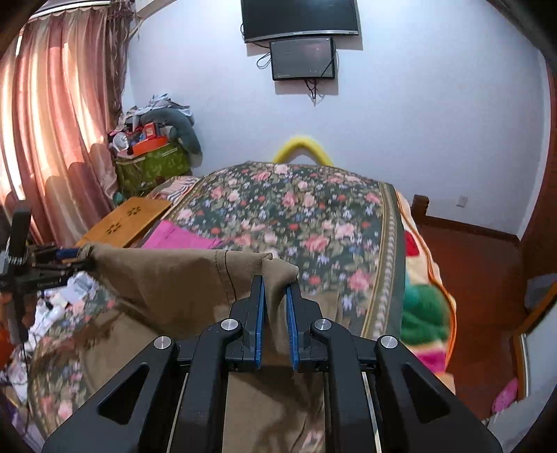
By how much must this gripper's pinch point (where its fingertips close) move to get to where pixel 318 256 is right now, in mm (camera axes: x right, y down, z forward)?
(101, 19, 345)

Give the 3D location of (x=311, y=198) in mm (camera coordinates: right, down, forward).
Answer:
(114, -99, 633)

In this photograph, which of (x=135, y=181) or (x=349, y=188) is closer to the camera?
(x=349, y=188)

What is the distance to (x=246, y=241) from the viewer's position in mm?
466

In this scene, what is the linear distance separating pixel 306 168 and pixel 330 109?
72.8 cm

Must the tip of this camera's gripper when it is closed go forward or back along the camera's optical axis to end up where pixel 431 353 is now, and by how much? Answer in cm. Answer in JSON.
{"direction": "forward", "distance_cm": 8.8}

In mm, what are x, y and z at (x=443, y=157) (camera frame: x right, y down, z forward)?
(1154, -497, 1047)

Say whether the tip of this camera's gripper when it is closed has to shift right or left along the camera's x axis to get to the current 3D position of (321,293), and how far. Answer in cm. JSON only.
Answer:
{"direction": "right", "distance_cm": 8.9}

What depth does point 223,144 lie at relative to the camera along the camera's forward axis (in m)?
1.581

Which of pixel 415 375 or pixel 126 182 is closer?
pixel 415 375

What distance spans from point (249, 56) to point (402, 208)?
1362mm

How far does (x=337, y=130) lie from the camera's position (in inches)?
49.18

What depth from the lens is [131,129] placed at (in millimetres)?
1440

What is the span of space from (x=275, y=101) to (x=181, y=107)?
779 millimetres

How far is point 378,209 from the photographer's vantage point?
1.658 ft

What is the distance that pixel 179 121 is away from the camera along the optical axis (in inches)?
55.38

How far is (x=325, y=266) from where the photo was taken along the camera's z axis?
44.3cm

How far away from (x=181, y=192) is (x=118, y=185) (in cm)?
109.3

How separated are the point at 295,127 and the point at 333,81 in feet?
1.390

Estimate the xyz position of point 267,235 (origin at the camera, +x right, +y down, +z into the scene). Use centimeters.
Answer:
(-1.2, 0.9, 51.2)

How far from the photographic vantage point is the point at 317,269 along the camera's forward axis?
1.452 ft

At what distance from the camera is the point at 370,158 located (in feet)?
4.183

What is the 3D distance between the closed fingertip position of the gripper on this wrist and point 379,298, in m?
0.278

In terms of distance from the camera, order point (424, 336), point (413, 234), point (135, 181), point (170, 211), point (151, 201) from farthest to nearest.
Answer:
point (135, 181) → point (151, 201) → point (170, 211) → point (413, 234) → point (424, 336)

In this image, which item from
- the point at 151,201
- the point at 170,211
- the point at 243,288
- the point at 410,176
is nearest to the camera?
the point at 243,288

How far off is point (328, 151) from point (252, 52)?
0.886m

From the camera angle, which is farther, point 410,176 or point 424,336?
point 410,176
